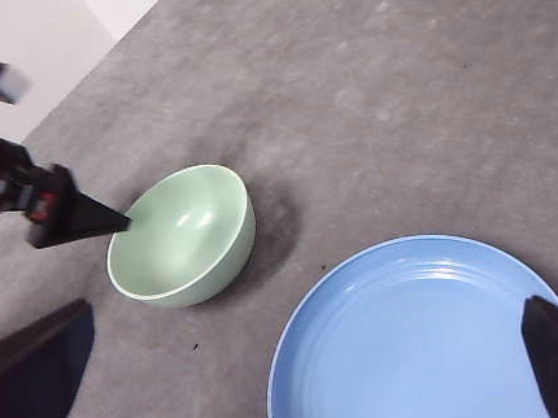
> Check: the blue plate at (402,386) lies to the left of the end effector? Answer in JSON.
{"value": false}
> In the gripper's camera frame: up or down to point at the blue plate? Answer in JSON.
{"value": "down"}
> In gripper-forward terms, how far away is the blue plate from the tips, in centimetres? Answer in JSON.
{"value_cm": 20.4}
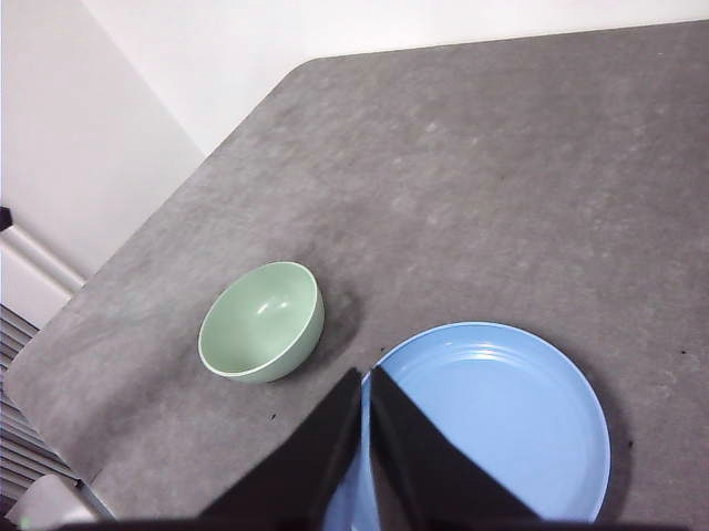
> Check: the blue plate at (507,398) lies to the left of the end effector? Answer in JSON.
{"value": false}
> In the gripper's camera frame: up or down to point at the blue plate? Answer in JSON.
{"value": "down"}
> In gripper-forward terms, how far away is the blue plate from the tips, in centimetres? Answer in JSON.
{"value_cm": 22.4}
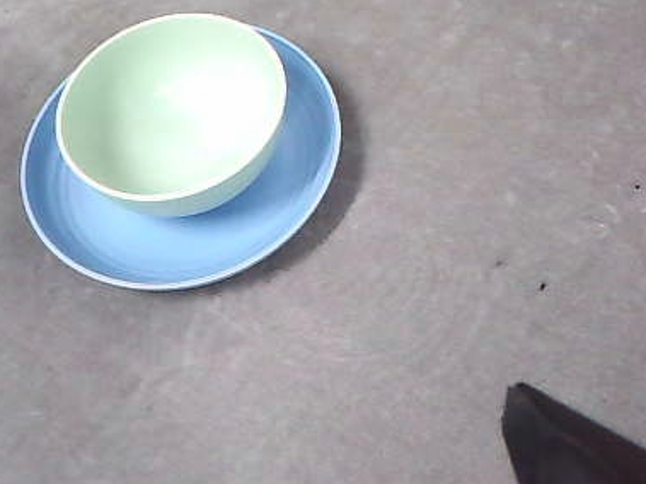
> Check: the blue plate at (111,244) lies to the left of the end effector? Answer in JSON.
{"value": true}
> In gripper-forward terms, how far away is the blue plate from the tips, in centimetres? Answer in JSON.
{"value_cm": 32.2}
